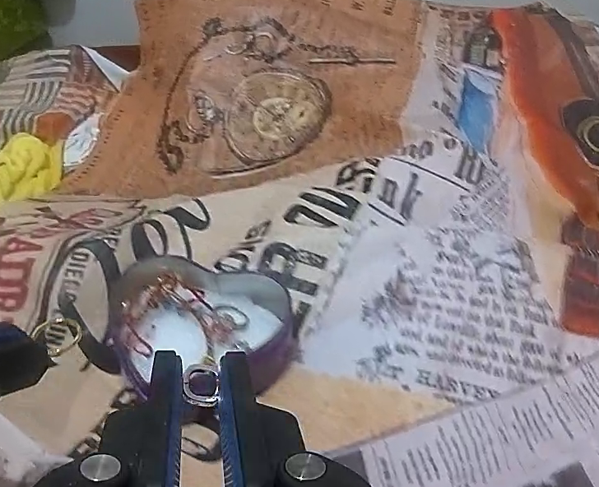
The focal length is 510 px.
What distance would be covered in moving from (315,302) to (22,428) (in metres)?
0.189

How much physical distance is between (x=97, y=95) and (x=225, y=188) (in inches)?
23.47

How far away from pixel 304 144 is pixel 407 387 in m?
0.339

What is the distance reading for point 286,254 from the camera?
33.0 centimetres

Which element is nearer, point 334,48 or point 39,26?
point 334,48

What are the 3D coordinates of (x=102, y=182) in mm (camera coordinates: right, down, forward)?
(-238, -76, 584)

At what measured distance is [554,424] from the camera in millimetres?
237

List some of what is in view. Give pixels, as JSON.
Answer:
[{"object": "silver ring", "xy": [201, 384]}]

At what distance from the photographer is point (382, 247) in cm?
33.4

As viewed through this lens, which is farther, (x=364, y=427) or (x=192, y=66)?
(x=192, y=66)

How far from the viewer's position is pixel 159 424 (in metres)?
0.088

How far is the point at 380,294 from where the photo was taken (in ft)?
1.029

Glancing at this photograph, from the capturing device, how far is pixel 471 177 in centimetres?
42.3

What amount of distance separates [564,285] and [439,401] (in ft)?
0.417

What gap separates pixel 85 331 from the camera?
1.044 ft

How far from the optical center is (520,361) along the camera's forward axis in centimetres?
27.3

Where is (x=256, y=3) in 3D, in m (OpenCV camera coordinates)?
(-0.045, -0.313, 0.615)

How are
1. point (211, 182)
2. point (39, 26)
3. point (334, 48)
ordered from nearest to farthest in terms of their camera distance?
point (211, 182)
point (334, 48)
point (39, 26)
